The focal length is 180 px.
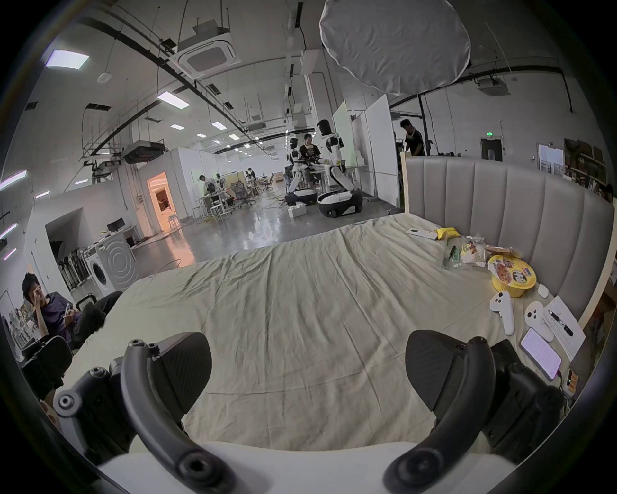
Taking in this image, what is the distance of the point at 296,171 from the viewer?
3.640 m

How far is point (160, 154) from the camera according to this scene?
470.5 cm

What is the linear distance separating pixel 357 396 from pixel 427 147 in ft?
4.888

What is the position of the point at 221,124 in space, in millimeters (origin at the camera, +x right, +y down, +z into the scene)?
(-3328, -4671, 5382)

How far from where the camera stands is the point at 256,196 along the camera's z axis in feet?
20.859

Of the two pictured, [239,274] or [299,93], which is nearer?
[239,274]

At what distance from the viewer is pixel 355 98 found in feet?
16.139

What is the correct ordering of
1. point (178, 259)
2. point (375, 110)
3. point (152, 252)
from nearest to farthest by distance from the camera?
point (375, 110), point (178, 259), point (152, 252)

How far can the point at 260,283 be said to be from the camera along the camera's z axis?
25.73 inches

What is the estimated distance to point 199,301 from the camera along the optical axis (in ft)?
1.941

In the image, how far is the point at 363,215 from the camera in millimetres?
2658

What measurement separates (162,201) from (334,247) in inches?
305.10

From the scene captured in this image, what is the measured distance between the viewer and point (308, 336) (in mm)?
401

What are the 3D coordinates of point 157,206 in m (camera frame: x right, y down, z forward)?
(-5.800, -1.561, 5.307)

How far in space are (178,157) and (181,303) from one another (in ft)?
22.853

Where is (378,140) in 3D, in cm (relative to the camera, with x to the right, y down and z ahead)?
(113.4, -174.5, 251.1)

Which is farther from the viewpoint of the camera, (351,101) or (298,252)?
(351,101)

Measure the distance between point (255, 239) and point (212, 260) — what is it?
1.882 metres

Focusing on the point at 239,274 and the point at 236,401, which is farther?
the point at 239,274

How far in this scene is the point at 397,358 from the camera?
0.985 ft

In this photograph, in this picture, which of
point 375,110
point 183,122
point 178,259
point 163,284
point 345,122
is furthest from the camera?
point 183,122

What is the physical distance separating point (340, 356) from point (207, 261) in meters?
0.881

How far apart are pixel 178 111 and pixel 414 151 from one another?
7.433 metres
